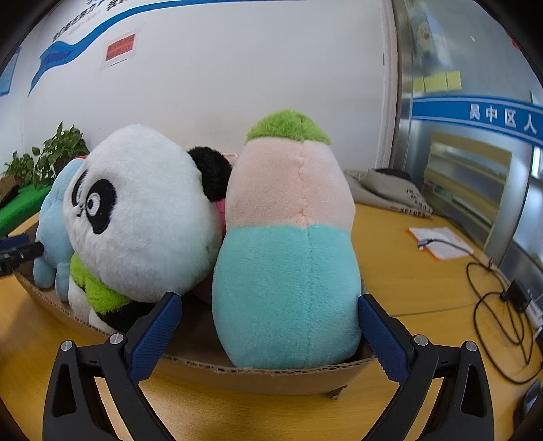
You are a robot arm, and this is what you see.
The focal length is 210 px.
- further back: point (394, 325) or point (112, 364): point (394, 325)
- distance from camera to point (414, 278) (m): 0.24
- point (377, 209) depth (m): 0.47
- estimated 3D distance, point (377, 209) to point (394, 325) (m): 0.47
- point (337, 286) observed depth (m): 0.10
- measured distance point (269, 73) to point (112, 364) (m): 0.97
